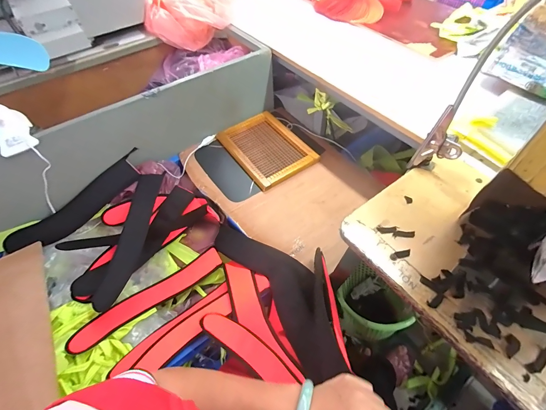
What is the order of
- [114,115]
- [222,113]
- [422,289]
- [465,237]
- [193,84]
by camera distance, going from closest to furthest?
[422,289], [465,237], [114,115], [193,84], [222,113]

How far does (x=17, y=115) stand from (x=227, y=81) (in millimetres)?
583

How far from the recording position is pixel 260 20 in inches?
41.52

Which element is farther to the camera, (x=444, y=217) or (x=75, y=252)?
(x=75, y=252)

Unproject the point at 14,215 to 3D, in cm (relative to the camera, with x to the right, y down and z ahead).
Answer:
(-85.8, 3.4, 89.2)

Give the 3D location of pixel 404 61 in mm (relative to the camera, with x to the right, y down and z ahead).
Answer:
(431, -473, 883)

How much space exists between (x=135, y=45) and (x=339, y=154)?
0.86 m

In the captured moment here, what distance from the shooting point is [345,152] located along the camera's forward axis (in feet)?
3.31

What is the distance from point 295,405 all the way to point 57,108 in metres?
1.19

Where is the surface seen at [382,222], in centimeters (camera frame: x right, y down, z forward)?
(21.0, 3.5, 51.8)

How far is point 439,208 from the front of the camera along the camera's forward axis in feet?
1.75

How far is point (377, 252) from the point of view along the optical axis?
1.586ft

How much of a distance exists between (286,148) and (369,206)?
484 mm

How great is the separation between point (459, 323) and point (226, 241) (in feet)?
1.96

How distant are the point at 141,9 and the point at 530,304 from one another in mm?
1441

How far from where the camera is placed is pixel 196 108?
3.008ft

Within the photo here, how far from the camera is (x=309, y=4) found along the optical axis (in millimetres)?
1101

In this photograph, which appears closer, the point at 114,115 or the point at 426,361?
the point at 114,115

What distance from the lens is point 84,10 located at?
0.96 meters

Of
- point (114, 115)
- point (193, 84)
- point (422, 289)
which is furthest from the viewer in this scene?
point (193, 84)

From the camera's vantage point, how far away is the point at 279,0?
3.662 ft

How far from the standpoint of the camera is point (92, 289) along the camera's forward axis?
748mm

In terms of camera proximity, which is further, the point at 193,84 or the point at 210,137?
the point at 210,137
